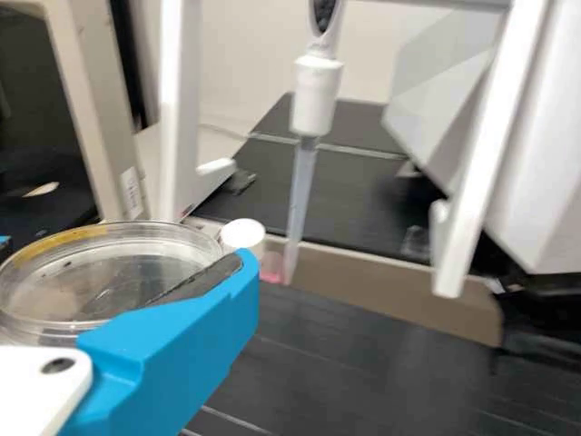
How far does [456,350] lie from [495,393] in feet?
0.131

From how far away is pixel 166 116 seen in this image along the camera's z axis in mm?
350

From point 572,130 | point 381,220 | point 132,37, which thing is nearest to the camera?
point 572,130

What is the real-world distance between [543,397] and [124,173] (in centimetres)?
36.1

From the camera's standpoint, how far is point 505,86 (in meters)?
0.271

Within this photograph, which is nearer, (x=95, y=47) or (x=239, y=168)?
(x=95, y=47)

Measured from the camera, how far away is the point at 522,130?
288 millimetres

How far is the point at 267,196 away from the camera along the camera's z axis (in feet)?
1.630

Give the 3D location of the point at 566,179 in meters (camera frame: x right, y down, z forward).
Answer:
(0.187, -0.025, 0.278)

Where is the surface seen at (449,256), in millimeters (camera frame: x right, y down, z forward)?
(124, 31, 321)

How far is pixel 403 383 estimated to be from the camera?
0.953 ft

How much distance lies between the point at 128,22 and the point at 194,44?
29.63 inches

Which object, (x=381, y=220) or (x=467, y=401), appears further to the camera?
(x=381, y=220)

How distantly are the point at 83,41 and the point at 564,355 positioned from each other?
41.9 centimetres

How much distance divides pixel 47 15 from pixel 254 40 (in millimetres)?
686

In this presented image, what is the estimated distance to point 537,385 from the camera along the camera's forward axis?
295 mm

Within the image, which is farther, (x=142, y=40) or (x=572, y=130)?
(x=142, y=40)

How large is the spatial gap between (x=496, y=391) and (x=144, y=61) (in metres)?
1.021

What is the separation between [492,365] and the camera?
308 mm

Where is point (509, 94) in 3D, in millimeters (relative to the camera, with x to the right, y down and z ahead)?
(145, -81, 272)

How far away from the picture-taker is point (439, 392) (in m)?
0.286

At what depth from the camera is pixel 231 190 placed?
49.1 cm

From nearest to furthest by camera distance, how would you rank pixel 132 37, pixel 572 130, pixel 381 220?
pixel 572 130 < pixel 381 220 < pixel 132 37
